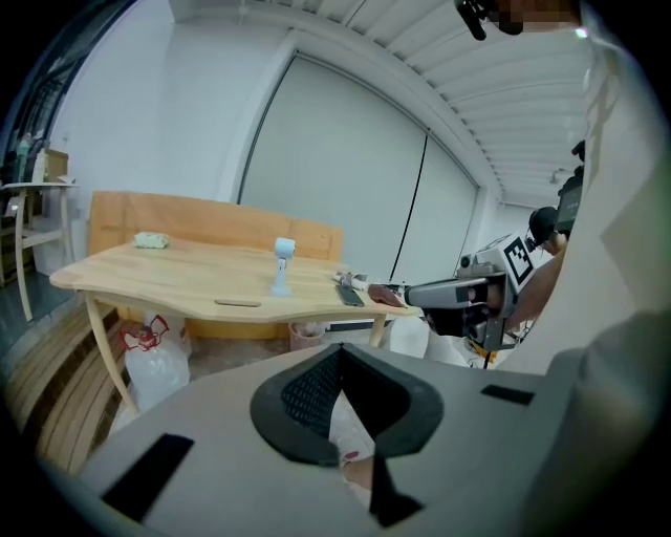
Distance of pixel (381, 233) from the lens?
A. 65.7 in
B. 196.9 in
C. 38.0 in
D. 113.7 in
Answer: A
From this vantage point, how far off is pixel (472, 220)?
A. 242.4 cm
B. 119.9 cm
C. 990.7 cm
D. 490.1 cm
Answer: A
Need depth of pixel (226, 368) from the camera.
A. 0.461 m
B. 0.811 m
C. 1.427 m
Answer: B
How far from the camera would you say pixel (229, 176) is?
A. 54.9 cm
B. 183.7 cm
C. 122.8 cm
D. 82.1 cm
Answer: D
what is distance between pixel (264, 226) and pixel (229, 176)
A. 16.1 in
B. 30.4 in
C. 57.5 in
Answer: A
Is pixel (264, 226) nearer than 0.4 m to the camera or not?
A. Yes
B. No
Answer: B
